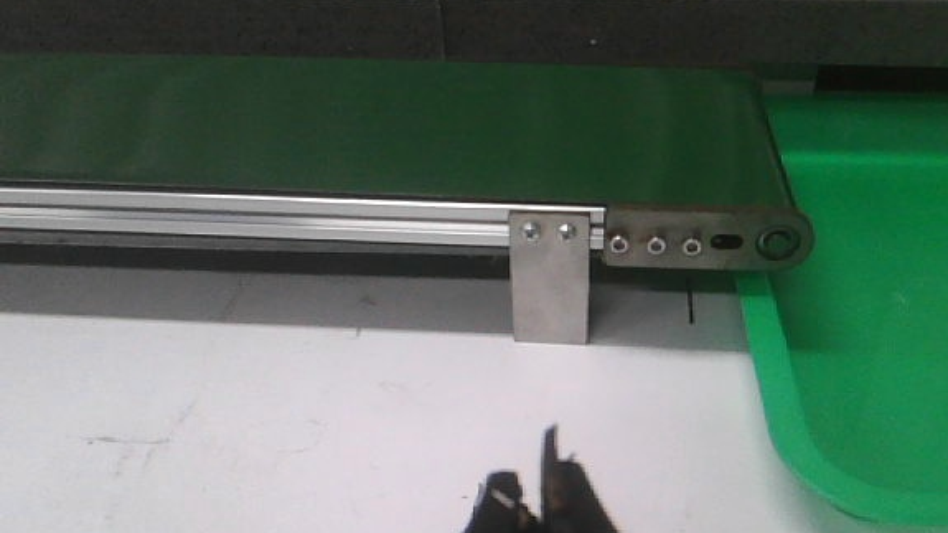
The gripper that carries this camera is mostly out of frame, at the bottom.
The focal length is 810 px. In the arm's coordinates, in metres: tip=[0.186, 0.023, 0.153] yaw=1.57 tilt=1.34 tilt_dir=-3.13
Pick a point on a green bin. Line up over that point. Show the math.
Green bin: at (922, 311)
Where the gripper would land: below the image
Error right in the image: about 0.175 m
Error up in the image: about 0.236 m
Image right, in the arm's axes = (cos(yaw), sin(yaw)) = (cos(1.57), sin(1.57)) = (0.001, 1.000)
Image up, in the arm's axes = (-sin(yaw), cos(yaw)) = (-1.000, 0.001)
Move = error right * image right + error up * image up = 0.175 * (0.001, 1.000) + 0.236 * (-1.000, 0.001) = (-0.236, 0.175) m
New position = tip + move = (0.186, 0.023) + (-0.236, 0.175) = (-0.050, 0.198) m
Distance to move = sqrt((-0.236)^2 + 0.175^2) = 0.294 m
Lined up already (within 0.02 m)? 0.294 >= 0.02, so no
